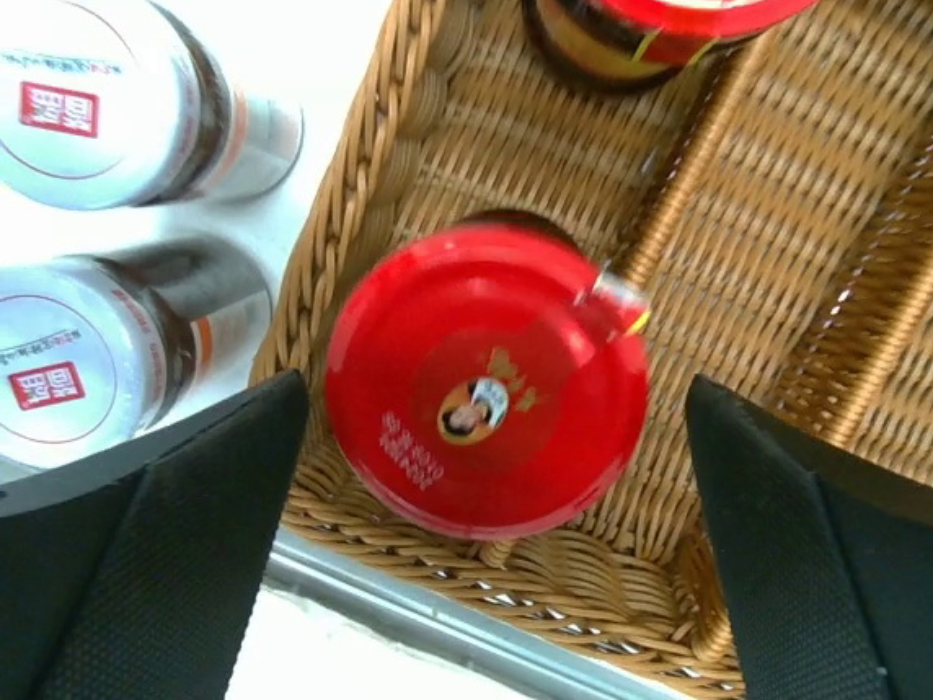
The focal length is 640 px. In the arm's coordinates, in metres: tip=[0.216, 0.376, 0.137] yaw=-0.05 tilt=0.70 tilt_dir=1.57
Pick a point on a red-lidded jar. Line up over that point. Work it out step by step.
Red-lidded jar: at (486, 389)
Spot straight below the gripper: (495, 389)
Offset right in the picture ≈ 0.000 m
Offset up in the picture ≈ 0.007 m
Picture right, in the arm's axes = (cos(yaw), sin(yaw)) = (cos(-0.05), sin(-0.05)) = (0.999, -0.050)
Picture up, in the arm's axes = (-sin(yaw), cos(yaw)) = (0.050, 0.999)
Move = offset right · picture right + offset up · picture up = 0.000 · (0.999, -0.050) + 0.007 · (0.050, 0.999) = (0.000, 0.007) m
Goal = tip + move = (0.216, 0.376) + (0.000, 0.007) = (0.216, 0.383) m
Distance to move = √(0.000² + 0.007²) = 0.007 m
Lined up to begin with (within 0.02 m)? 0.007 < 0.02, so yes
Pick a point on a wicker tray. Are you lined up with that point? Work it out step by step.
Wicker tray: at (835, 252)
Spot straight below the gripper: (495, 389)
Offset right in the picture ≈ 0.126 m
Offset up in the picture ≈ 0.024 m
Picture right, in the arm's axes = (cos(yaw), sin(yaw)) = (cos(-0.05), sin(-0.05)) = (0.999, -0.050)
Picture up, in the arm's axes = (-sin(yaw), cos(yaw)) = (0.050, 0.999)
Move = offset right · picture right + offset up · picture up = 0.126 · (0.999, -0.050) + 0.024 · (0.050, 0.999) = (0.127, 0.018) m
Goal = tip + move = (0.216, 0.376) + (0.127, 0.018) = (0.343, 0.394) m
Distance to move = √(0.127² + 0.018²) = 0.128 m
Lined up (within 0.02 m)? 0.128 ≥ 0.02, so no
